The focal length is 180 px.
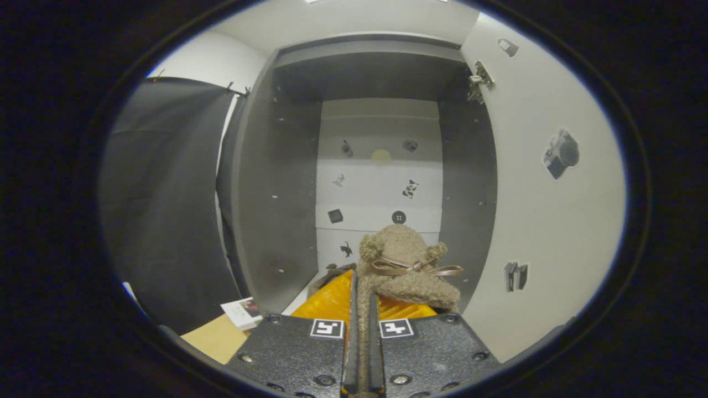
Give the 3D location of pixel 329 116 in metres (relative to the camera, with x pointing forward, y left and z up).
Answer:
(0.489, 0.094, 0.318)

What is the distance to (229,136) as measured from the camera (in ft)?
2.556

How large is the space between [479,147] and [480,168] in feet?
0.141

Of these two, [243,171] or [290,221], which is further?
[290,221]

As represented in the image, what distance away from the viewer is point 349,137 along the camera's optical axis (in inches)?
19.12

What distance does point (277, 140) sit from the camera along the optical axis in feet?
0.976

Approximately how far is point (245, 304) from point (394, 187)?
71.4 cm

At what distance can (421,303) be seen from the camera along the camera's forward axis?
0.097 meters

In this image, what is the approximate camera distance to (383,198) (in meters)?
0.485

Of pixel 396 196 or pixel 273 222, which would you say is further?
pixel 396 196

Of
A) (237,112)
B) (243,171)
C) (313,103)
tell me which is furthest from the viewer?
(237,112)

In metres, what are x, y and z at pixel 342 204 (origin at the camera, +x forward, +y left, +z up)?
(0.505, 0.050, 0.006)

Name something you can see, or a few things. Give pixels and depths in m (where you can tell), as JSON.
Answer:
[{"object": "shoe cabinet", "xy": [276, 182], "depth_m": 0.314}, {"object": "fuzzy brown shoe", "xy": [406, 265]}]

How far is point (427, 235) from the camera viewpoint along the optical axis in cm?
47.3

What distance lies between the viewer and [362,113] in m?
0.474

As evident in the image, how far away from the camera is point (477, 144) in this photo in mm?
254

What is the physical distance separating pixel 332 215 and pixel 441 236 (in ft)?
1.023

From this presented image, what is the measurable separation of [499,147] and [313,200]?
1.506 feet
